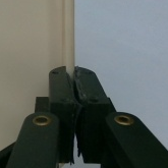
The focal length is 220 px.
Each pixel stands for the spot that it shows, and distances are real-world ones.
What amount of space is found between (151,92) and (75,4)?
0.170m

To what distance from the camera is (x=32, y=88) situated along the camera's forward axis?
96mm

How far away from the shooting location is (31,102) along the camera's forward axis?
9.7cm

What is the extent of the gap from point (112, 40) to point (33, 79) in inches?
7.12

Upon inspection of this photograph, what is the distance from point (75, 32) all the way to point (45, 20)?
0.183m

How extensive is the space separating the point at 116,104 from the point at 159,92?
0.138 ft

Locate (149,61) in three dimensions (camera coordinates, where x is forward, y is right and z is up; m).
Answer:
(0.240, 0.066, 0.024)

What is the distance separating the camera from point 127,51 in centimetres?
24.9

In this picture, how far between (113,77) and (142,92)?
0.097 ft

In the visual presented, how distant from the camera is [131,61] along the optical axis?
0.239m

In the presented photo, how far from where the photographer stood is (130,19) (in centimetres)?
28.7

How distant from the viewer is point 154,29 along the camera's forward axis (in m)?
0.275

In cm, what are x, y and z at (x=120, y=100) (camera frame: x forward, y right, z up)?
(20.7, 3.2, -1.4)

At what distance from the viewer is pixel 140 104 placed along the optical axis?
0.205 metres

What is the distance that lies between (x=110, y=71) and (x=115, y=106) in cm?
4.2

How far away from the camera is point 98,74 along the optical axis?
0.226m

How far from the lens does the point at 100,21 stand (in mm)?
284

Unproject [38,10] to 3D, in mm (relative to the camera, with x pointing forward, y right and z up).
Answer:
(90, -19, 31)
